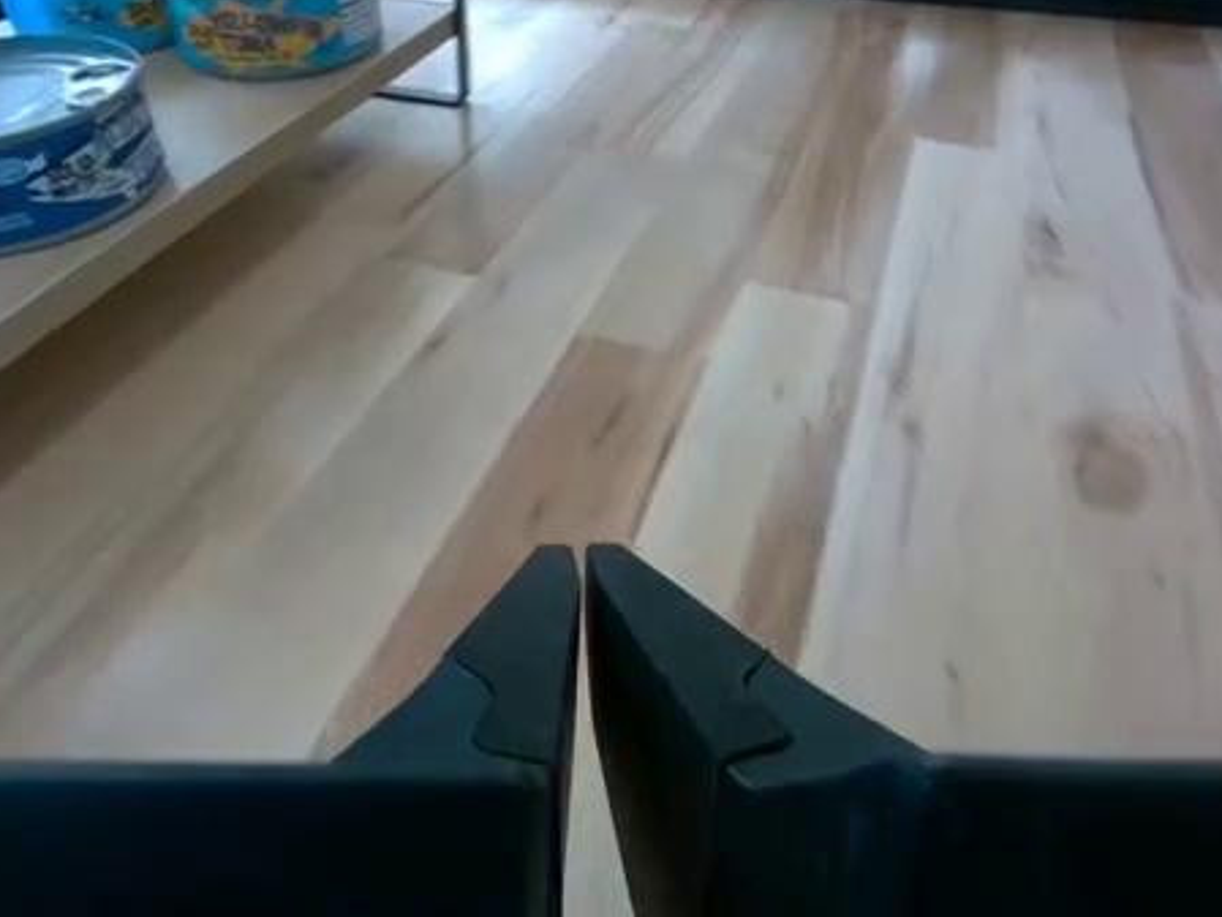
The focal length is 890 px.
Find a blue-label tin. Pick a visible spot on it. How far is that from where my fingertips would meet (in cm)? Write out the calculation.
Where the fingertips would meet: at (588, 590), depth ≈ 11.0 cm
Blue-label tin: at (273, 1), depth ≈ 32.0 cm
Ahead = object depth - fingertip depth = 32.0 - 11.0 = 21.0 cm
Right of the fingertips ≈ -9.5 cm
Down from the fingertips ≈ -17.8 cm
Straight-line distance = √(ahead² + right² + down²) = √(21.0² + (-9.5)² + (-17.8)²) = 29.1 cm
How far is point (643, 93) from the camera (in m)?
0.435
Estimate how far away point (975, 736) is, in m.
0.178
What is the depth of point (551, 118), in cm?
41.5
